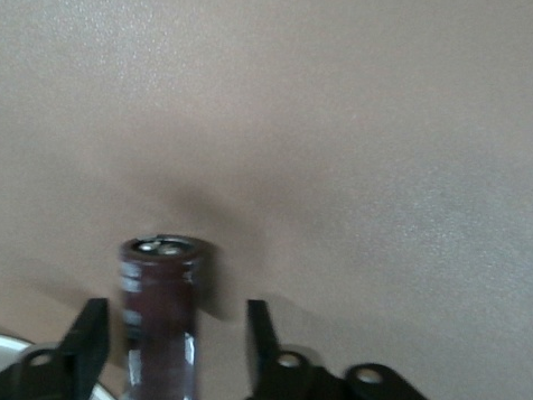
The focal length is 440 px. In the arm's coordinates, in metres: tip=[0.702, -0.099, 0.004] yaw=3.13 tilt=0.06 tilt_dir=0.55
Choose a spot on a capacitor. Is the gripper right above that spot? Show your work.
Capacitor: at (160, 370)
Where the gripper would land: (175, 337)
Offset right in the image: about -0.004 m
Offset up in the image: about -0.003 m
Image right, in the arm's axes = (cos(yaw), sin(yaw)) = (cos(3.13), sin(3.13)) = (-1.000, 0.012)
Image up, in the arm's axes = (-sin(yaw), cos(yaw)) = (-0.012, -1.000)
Move = offset right * image right + offset up * image up = -0.004 * (-1.000, 0.012) + (-0.003) * (-0.012, -1.000) = (0.004, 0.003) m
New position = tip + move = (0.702, -0.099) + (0.004, 0.003) = (0.706, -0.096) m
Distance to move = sqrt(0.004^2 + 0.003^2) = 0.005 m
Lined up (within 0.02 m)? 0.005 < 0.02, so yes
